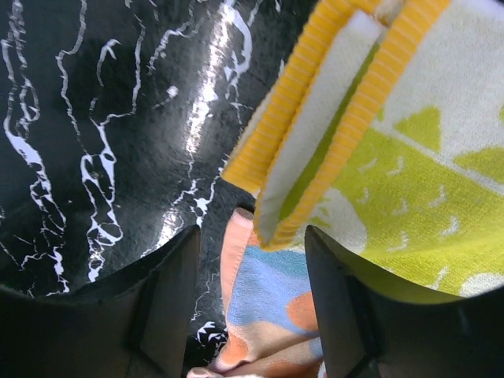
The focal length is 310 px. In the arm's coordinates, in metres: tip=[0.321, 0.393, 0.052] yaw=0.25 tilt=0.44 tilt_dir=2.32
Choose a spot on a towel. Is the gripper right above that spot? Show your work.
Towel: pixel (399, 177)
Spot straight below the gripper: (251, 232)
Error right in the image ≈ 0.065 m
Error up in the image ≈ 0.026 m
Image right, in the arm's axes = (cos(yaw), sin(yaw)) = (cos(0.25), sin(0.25)) = (0.969, 0.247)
Image up, in the arm's axes = (-sin(yaw), cos(yaw)) = (-0.247, 0.969)
Move = error right * image right + error up * image up = 0.065 * (0.969, 0.247) + 0.026 * (-0.247, 0.969) = (0.057, 0.041) m
Goal = tip + move = (0.321, 0.393) + (0.057, 0.041) = (0.378, 0.434) m
Distance to move = sqrt(0.057^2 + 0.041^2) = 0.070 m
Lined up (within 0.02 m)? 0.070 >= 0.02, so no
